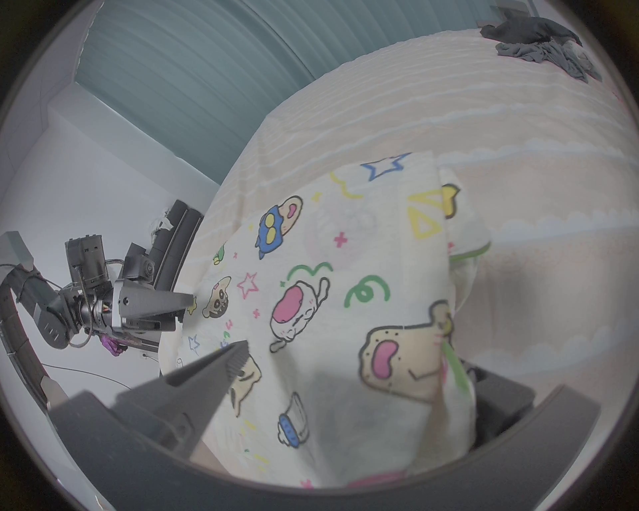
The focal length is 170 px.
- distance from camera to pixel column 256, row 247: 17 cm
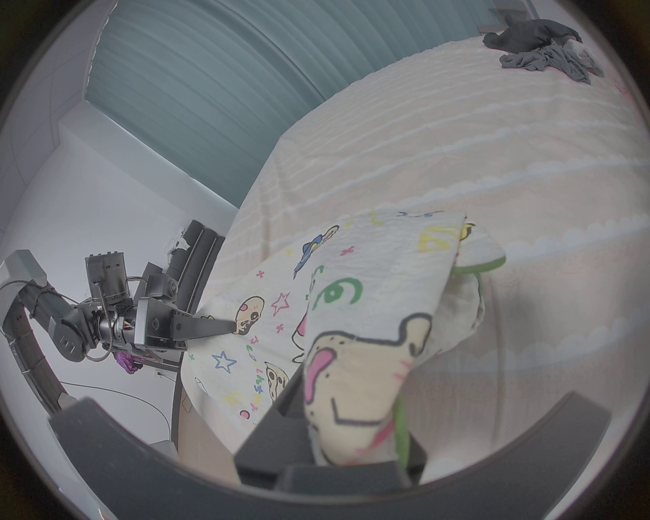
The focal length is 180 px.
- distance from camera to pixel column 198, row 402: 27 cm
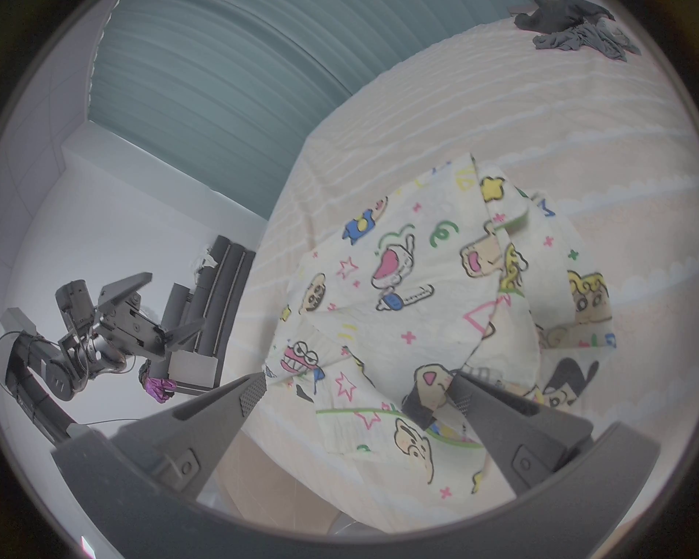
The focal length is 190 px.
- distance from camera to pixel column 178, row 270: 151 cm
